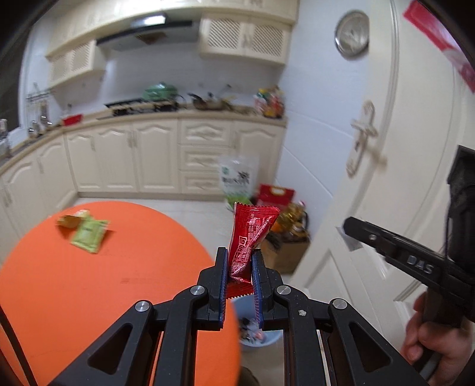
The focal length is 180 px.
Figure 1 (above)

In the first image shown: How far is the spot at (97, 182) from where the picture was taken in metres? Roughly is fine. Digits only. 1.5
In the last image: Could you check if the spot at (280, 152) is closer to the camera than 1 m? no
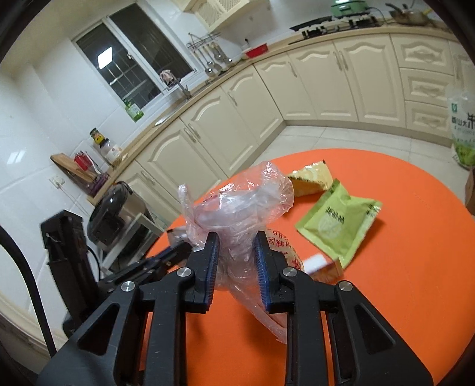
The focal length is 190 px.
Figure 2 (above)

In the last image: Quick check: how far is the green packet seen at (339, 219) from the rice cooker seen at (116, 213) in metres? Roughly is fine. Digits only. 0.7
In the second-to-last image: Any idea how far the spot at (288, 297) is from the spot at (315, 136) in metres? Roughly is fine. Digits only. 1.1
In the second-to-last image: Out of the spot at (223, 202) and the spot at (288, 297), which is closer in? spot at (288, 297)
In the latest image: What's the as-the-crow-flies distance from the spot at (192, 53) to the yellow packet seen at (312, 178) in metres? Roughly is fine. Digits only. 2.2
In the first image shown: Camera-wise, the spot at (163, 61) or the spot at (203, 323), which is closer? spot at (203, 323)
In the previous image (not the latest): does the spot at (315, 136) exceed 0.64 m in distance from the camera yes
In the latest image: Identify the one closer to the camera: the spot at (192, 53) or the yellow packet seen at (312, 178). yellow packet seen at (312, 178)
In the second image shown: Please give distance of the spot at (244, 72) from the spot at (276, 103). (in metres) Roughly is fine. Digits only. 0.4
